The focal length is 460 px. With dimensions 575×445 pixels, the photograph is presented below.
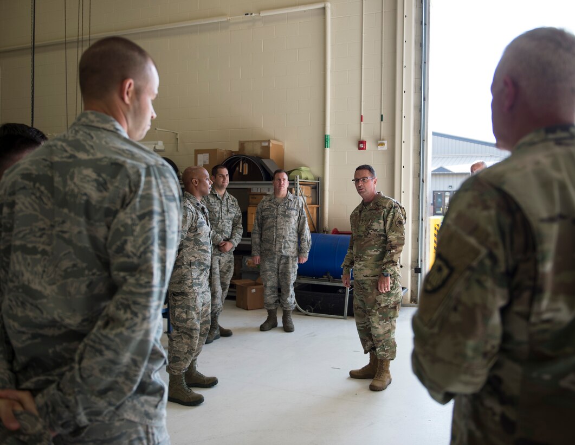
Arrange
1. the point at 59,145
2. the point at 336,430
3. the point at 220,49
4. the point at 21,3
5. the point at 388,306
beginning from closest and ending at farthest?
the point at 59,145 → the point at 336,430 → the point at 388,306 → the point at 220,49 → the point at 21,3

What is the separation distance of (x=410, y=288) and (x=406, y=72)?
2892 millimetres

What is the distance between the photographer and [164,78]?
25.3 feet

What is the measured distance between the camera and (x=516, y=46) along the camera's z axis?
3.35 ft

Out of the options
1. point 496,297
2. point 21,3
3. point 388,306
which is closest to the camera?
point 496,297

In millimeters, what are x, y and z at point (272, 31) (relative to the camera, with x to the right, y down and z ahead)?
(-219, -2853, 6926)

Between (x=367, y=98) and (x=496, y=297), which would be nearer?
(x=496, y=297)

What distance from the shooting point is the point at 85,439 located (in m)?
1.09

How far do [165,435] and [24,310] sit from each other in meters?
0.47

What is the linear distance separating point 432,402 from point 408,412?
25 centimetres

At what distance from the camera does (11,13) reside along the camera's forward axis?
29.4ft

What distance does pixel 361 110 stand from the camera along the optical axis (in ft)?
21.1

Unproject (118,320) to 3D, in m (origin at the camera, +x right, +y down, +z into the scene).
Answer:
(-0.37, 0.22, 1.03)

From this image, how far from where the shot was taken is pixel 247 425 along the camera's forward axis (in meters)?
2.92

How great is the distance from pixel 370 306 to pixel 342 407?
0.78 meters

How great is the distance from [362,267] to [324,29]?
4292 mm

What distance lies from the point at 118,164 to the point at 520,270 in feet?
3.01

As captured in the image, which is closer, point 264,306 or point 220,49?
point 264,306

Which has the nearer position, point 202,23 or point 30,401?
point 30,401

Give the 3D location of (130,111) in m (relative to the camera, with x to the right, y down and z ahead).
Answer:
(-0.42, -0.29, 1.23)

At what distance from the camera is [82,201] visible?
3.57 feet

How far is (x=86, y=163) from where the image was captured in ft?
3.64

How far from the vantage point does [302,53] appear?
676 cm
